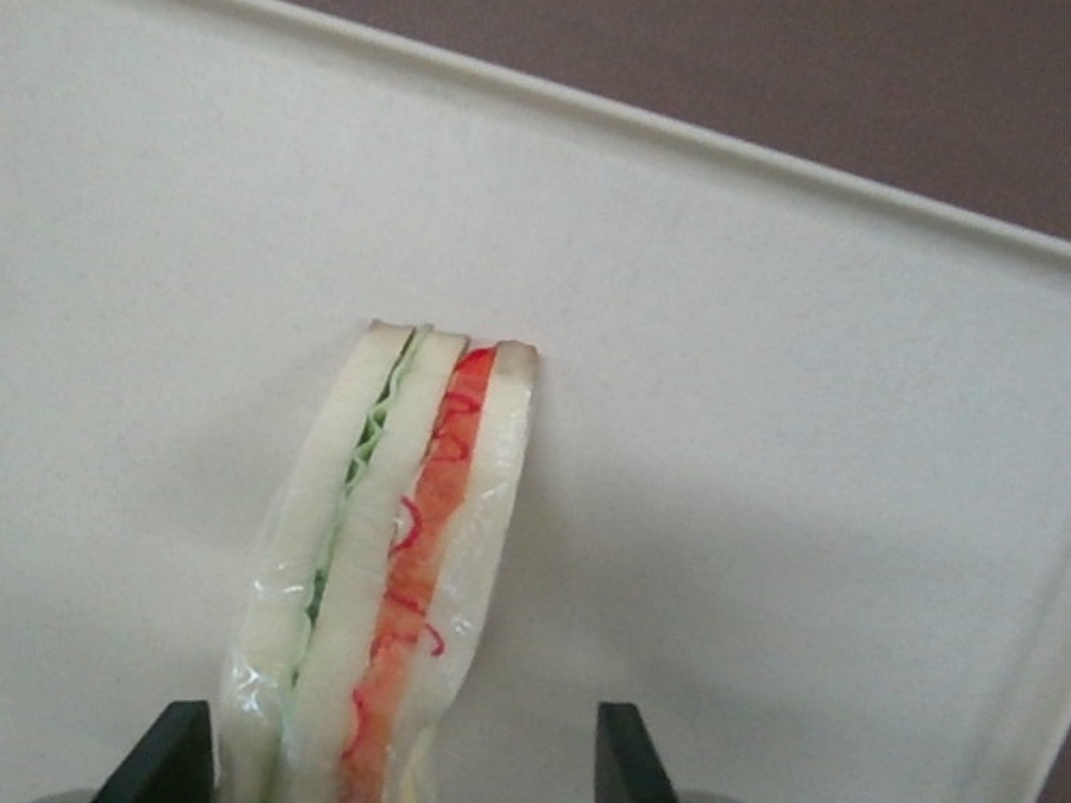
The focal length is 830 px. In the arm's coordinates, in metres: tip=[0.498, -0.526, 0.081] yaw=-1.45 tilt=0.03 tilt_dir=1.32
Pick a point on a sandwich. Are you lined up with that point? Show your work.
Sandwich: pixel (386, 626)
Going straight down, the gripper lands at: (409, 728)
Gap right in the image ≈ -0.005 m
Gap up in the image ≈ 0.017 m
Image right, in the arm's axes = (cos(yaw), sin(yaw)) = (cos(-1.45), sin(-1.45)) = (0.121, -0.993)
Image up, in the arm's axes = (-sin(yaw), cos(yaw)) = (0.993, 0.121)
Move = gap right * image right + gap up * image up = -0.005 * (0.121, -0.993) + 0.017 * (0.993, 0.121) = (0.016, 0.007) m
New position = tip + move = (0.498, -0.526) + (0.016, 0.007) = (0.514, -0.519) m
Length of the move = sqrt(0.016^2 + 0.007^2) = 0.017 m
Lined up (within 0.02 m)? 0.017 < 0.02, so yes
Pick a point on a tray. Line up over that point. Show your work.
Tray: pixel (810, 495)
Going straight down, the gripper lands at: (409, 728)
Gap right in the image ≈ 0.105 m
Gap up in the image ≈ 0.032 m
Image right, in the arm's axes = (cos(yaw), sin(yaw)) = (cos(-1.45), sin(-1.45)) = (0.121, -0.993)
Image up, in the arm's axes = (-sin(yaw), cos(yaw)) = (0.993, 0.121)
Move = gap right * image right + gap up * image up = 0.105 * (0.121, -0.993) + 0.032 * (0.993, 0.121) = (0.044, -0.100) m
New position = tip + move = (0.498, -0.526) + (0.044, -0.100) = (0.542, -0.626) m
Length of the move = sqrt(0.044^2 + (-0.100)^2) = 0.109 m
Lined up before the move (within 0.02 m)? 0.109 >= 0.02, so no
